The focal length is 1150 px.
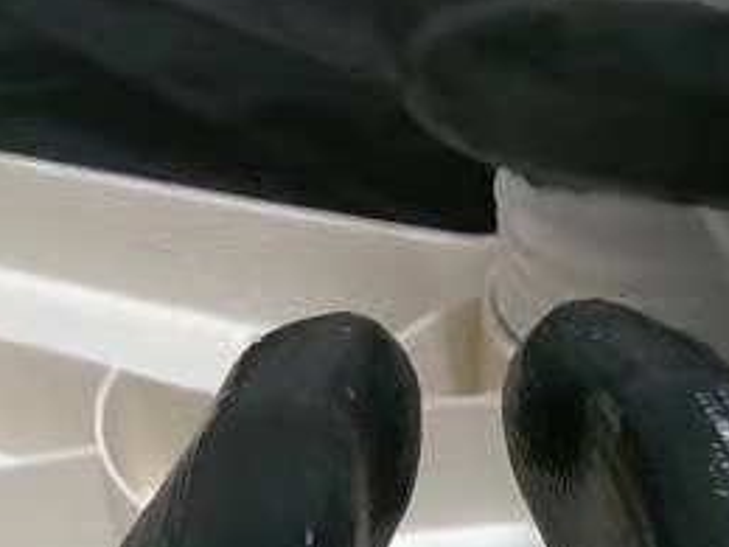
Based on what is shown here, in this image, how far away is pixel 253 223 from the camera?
20.7 cm

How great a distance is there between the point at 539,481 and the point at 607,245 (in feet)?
0.248

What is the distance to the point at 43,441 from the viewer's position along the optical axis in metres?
0.198

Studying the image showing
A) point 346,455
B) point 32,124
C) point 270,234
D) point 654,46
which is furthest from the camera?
point 32,124

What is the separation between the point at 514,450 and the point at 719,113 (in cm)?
6.5

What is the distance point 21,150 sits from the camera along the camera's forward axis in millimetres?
285

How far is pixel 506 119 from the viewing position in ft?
0.519

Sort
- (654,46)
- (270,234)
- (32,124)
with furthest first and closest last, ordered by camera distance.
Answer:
(32,124)
(270,234)
(654,46)

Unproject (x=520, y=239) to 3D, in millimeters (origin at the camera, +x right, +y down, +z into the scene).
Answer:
(25, -5, 183)

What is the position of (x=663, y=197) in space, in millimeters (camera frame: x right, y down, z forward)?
(40, -10, 152)

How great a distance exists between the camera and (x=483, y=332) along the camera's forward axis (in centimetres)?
20.1

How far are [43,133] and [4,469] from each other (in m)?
0.141

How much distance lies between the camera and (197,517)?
0.066 meters

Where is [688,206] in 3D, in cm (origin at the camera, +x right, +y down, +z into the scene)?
(4.5, -0.9, 15.6)

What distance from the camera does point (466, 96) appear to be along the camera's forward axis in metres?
0.162

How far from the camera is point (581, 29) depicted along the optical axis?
152 millimetres

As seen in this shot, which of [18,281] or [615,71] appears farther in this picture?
[18,281]

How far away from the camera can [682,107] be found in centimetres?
14.8

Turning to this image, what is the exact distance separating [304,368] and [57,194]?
0.487 feet

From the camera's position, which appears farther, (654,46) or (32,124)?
(32,124)

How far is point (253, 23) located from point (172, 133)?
5.2cm

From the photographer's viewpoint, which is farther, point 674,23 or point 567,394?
point 674,23

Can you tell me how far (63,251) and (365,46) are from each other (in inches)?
4.65
